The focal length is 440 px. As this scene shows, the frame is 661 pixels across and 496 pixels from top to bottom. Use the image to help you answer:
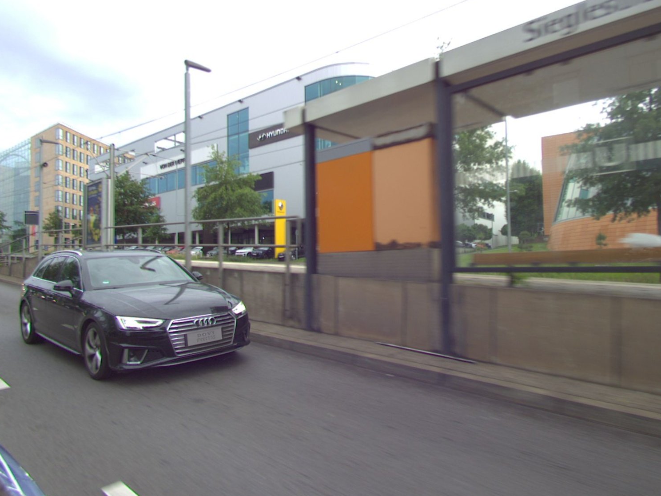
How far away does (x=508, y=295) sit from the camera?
4.67 meters

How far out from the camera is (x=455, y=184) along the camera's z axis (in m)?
5.13

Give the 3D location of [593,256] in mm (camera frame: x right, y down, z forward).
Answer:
(2566, 85, 4200)

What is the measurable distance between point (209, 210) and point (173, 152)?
34.4 meters

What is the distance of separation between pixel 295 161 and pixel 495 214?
49.4m

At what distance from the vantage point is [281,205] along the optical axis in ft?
164

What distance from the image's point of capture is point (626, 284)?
533 centimetres

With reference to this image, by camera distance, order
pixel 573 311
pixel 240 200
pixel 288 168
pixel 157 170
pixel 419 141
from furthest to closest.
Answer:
pixel 157 170 → pixel 288 168 → pixel 240 200 → pixel 419 141 → pixel 573 311

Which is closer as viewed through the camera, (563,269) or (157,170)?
(563,269)

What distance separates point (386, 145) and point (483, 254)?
1.92 metres

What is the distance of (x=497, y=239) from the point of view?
4.77 m

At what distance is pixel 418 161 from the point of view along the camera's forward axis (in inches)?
217

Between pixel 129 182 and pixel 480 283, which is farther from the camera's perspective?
pixel 129 182

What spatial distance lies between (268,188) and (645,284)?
52.7 m

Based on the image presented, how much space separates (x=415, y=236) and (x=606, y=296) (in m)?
2.21

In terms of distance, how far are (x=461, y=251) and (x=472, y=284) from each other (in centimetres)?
58

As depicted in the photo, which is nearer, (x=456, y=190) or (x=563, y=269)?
(x=563, y=269)

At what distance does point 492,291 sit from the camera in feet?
15.8

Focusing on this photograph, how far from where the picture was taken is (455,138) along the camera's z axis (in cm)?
512

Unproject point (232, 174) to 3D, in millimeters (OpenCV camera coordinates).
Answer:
(-9487, -6926, 43671)

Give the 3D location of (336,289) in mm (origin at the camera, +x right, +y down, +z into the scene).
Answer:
(101, 575, 6436)

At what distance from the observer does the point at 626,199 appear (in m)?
20.5

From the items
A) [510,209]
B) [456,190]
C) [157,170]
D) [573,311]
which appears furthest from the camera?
[157,170]
